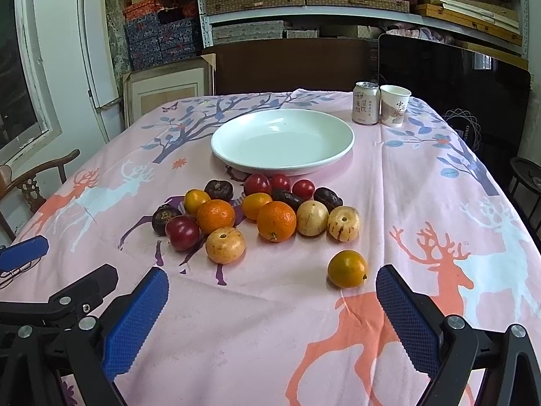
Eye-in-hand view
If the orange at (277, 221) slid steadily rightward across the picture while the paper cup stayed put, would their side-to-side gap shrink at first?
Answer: Yes
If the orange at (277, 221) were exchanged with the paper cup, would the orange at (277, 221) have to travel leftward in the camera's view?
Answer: No
